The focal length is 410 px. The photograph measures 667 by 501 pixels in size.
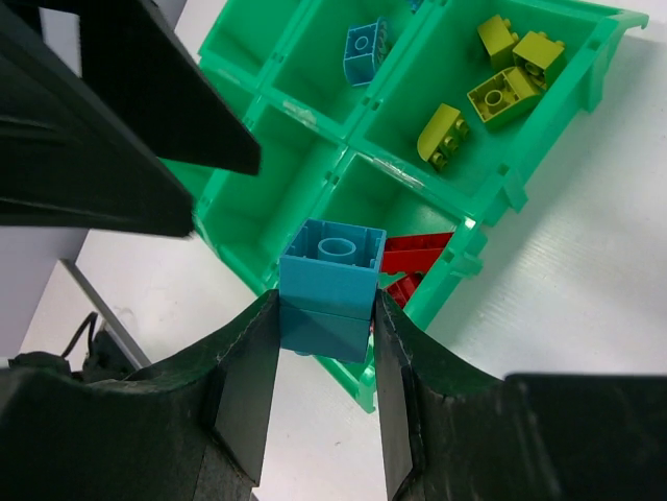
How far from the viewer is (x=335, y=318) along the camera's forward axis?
0.447ft

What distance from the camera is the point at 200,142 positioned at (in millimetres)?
173

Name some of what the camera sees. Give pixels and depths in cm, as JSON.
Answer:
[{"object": "blue lego", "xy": [365, 50], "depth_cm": 37.2}, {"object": "cyan lego", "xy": [331, 273], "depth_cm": 12.9}]

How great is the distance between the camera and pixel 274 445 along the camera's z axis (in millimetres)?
413

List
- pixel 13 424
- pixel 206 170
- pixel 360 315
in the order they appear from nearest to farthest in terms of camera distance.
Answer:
pixel 13 424, pixel 360 315, pixel 206 170

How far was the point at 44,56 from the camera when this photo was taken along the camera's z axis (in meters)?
0.093

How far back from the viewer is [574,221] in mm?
301

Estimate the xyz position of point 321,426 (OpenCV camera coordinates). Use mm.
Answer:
(-19, 169, 388)

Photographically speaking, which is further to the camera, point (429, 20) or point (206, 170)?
point (206, 170)

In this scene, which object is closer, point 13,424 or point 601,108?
point 13,424

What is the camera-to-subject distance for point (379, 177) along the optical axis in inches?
13.71

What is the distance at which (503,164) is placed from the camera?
254mm

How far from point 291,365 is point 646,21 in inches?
15.86

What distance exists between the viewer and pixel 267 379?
0.388 feet

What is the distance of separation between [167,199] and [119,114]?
0.091m

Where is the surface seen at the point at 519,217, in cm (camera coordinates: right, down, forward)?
(14.1, -2.4, 32.2)

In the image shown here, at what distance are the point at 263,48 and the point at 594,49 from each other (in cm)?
36.0

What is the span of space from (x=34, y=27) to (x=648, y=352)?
368 mm
